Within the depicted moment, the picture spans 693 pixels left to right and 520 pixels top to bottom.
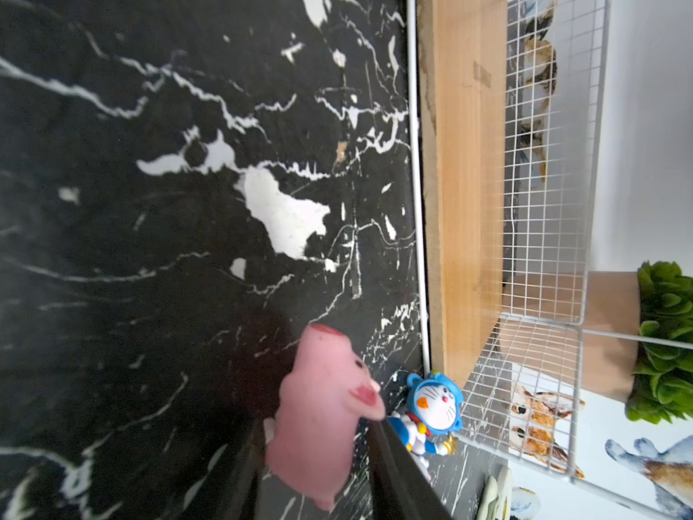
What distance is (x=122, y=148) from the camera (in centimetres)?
6.0

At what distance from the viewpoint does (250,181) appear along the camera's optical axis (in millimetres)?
87

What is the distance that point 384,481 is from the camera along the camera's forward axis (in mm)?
76

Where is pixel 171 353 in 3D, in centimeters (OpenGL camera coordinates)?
(-4.5, -2.3, -7.1)

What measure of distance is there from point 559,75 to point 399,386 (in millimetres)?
499

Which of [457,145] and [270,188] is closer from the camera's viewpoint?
[270,188]

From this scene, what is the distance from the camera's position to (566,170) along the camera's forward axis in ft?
1.567

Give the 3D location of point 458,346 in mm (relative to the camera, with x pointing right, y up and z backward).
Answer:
(84, -61, -233)

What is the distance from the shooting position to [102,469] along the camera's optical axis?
6.0 cm

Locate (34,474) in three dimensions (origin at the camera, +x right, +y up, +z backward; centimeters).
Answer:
(-6.2, -4.0, -5.1)

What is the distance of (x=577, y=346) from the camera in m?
0.336

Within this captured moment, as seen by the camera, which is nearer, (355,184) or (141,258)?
(141,258)

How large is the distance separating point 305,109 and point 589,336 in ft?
1.206

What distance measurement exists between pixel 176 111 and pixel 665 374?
16.49 inches

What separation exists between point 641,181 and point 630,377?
0.265m

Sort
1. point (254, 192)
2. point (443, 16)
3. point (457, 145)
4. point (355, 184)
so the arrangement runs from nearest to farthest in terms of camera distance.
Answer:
point (254, 192) → point (355, 184) → point (443, 16) → point (457, 145)

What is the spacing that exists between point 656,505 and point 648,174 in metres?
0.474

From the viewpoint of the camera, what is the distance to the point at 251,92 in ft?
0.279

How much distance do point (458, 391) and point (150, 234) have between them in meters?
0.184

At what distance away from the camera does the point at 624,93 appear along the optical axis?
0.429 m

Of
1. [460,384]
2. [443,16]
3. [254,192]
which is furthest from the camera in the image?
[460,384]

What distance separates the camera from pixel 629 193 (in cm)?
44.6
